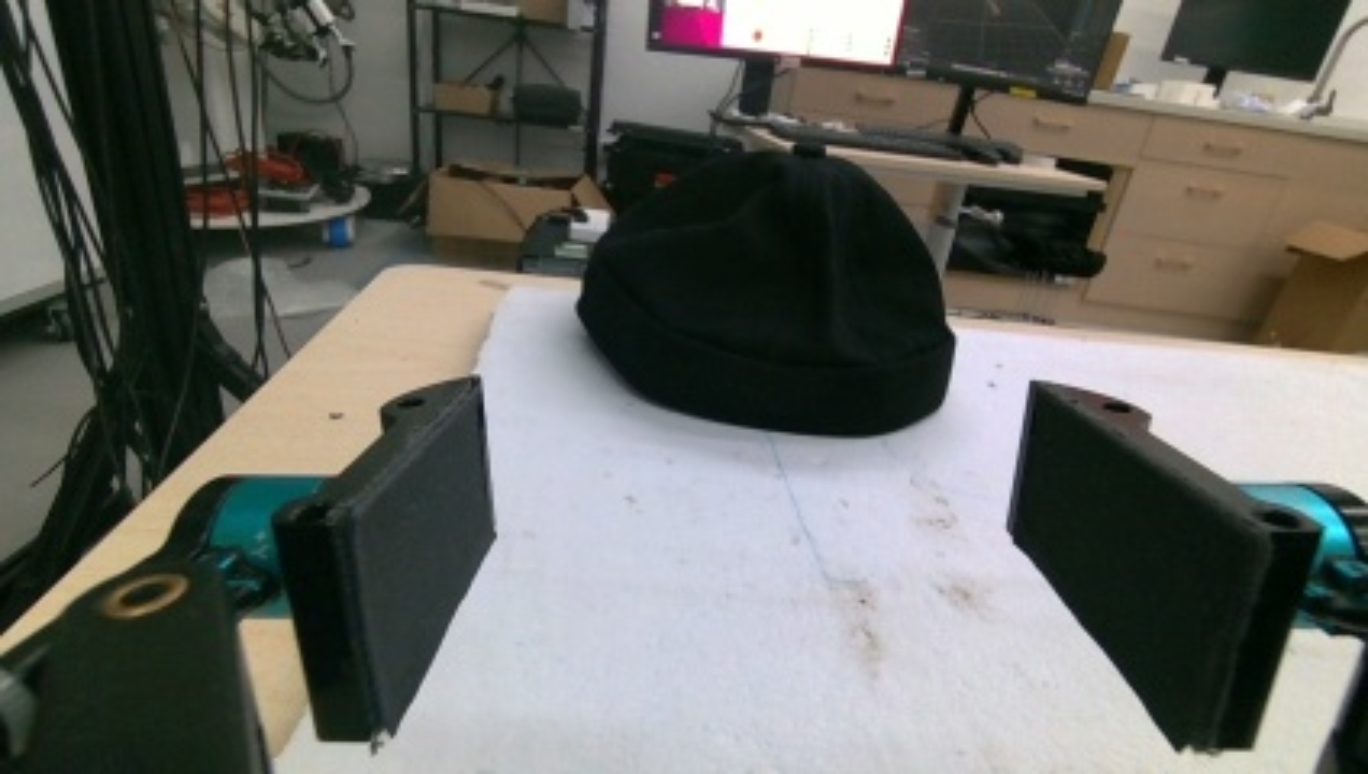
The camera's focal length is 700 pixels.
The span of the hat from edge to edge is 12.8 cm.
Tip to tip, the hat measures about 18.2 cm.
